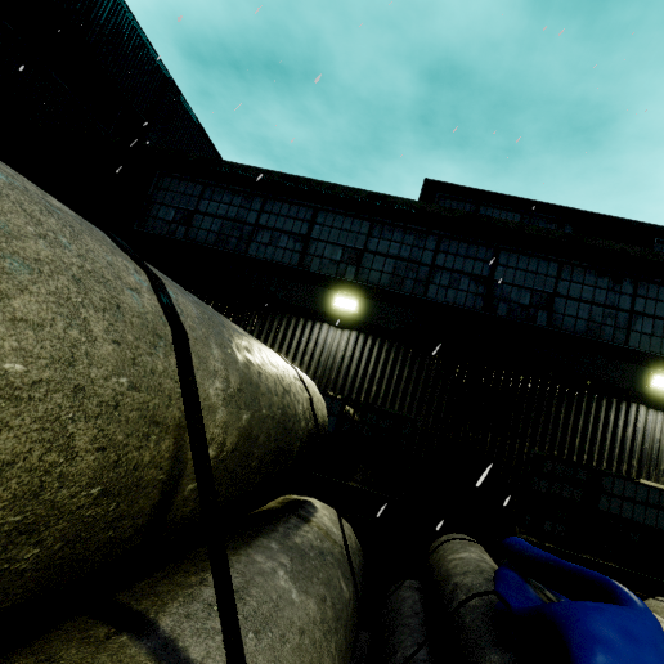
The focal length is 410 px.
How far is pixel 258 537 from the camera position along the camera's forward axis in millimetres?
3611

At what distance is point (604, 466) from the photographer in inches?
267

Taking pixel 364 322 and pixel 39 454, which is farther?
pixel 364 322

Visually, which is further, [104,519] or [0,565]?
[104,519]

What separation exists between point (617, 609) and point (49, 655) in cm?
337

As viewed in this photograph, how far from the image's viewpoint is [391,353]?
7.85m

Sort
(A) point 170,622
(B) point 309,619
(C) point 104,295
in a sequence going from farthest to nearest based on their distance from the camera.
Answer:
(B) point 309,619
(A) point 170,622
(C) point 104,295

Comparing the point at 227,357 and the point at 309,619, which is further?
the point at 309,619

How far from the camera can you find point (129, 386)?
1.58m

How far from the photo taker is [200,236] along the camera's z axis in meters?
9.27

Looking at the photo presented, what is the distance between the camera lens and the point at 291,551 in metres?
3.60

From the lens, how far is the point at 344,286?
8.33 meters

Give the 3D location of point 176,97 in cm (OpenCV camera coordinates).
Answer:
(-685, -1048, 1934)

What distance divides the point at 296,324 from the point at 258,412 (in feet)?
17.5

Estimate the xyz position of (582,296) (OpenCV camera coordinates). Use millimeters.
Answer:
(4892, -687, 7697)

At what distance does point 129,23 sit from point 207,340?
19306mm

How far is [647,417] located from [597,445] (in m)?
1.04

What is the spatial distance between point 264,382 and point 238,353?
45 centimetres

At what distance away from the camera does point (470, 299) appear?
316 inches

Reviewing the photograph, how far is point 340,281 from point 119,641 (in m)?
7.05

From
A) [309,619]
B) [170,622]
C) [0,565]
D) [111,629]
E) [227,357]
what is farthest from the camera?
[309,619]

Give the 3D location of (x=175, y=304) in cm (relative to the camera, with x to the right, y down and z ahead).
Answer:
(-82, -14, 226)

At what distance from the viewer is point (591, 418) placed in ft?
23.0
